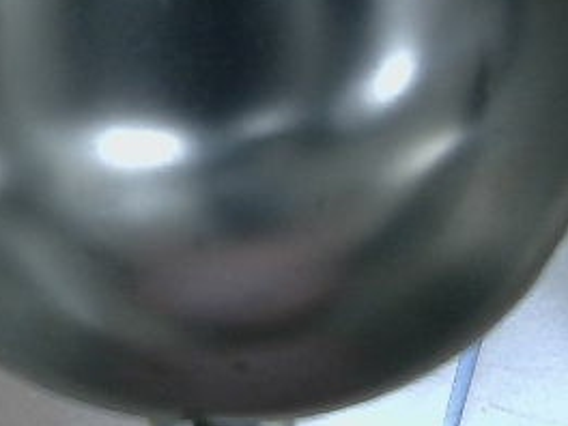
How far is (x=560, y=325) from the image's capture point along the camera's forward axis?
58.7cm

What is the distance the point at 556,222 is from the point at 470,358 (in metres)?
0.448

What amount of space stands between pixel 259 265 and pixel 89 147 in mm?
29

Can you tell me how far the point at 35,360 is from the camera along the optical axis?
131 millimetres

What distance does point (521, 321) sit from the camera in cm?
57.6

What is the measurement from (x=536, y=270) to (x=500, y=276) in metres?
0.010

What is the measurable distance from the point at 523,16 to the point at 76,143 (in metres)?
0.073

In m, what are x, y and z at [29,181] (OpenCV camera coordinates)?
(-0.036, -0.004, 0.138)

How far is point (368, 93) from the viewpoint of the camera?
14.9cm

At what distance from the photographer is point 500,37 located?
15.7 centimetres

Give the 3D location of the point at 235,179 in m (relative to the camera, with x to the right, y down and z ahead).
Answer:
(-0.007, -0.005, 0.141)

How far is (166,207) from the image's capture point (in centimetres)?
13.8

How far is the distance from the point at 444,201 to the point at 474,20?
0.029m

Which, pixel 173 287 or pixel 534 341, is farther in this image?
pixel 534 341

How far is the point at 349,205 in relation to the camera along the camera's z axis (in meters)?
0.144

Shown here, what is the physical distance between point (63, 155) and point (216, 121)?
2.2 centimetres

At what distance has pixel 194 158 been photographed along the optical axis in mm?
141

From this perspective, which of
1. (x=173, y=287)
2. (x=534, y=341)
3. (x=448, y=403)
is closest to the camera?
(x=173, y=287)

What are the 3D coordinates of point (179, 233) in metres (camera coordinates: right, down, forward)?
(-0.014, 0.003, 0.137)

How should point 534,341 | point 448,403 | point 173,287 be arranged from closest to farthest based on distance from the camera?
point 173,287 < point 534,341 < point 448,403

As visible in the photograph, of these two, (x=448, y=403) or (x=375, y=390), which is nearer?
(x=375, y=390)

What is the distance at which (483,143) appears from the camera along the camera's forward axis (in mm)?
153

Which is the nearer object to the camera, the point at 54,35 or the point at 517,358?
the point at 54,35
